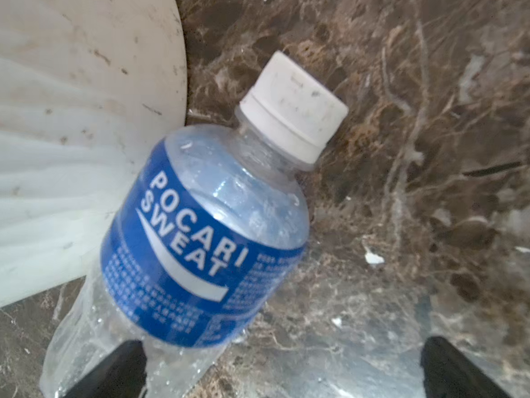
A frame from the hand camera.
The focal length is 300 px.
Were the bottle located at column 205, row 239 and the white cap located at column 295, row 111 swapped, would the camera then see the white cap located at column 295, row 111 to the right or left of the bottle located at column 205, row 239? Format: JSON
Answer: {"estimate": "left"}
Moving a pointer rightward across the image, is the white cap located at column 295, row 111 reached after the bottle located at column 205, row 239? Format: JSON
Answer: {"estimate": "yes"}
